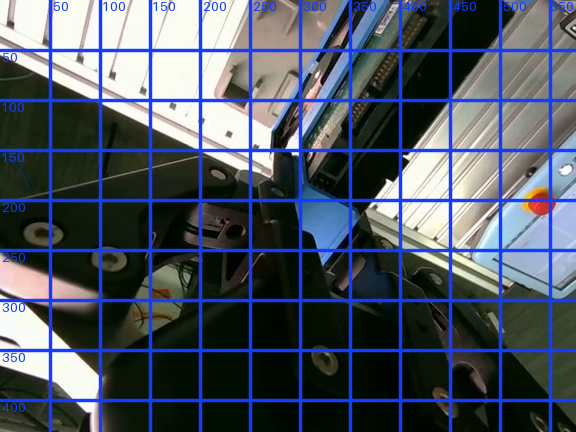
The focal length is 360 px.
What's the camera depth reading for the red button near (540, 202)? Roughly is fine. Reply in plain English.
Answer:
The red button near (540, 202) sits about 0.46 m away.
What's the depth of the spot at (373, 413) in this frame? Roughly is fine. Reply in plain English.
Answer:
0.07 m.
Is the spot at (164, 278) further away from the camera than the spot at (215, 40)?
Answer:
Yes
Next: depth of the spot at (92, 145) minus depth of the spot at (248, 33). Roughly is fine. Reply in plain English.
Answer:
0.94 m more distance.
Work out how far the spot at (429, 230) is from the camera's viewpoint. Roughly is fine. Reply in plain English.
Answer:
0.56 m or so.
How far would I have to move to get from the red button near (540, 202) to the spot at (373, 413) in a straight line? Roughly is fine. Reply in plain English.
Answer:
It's about 0.50 m.
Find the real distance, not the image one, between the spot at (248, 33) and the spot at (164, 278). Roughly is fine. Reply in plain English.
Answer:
approx 1.27 m
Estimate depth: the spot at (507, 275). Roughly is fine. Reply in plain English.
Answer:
Somewhere near 0.56 m.
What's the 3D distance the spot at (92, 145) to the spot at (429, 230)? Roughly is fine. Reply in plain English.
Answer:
1.28 m or so.
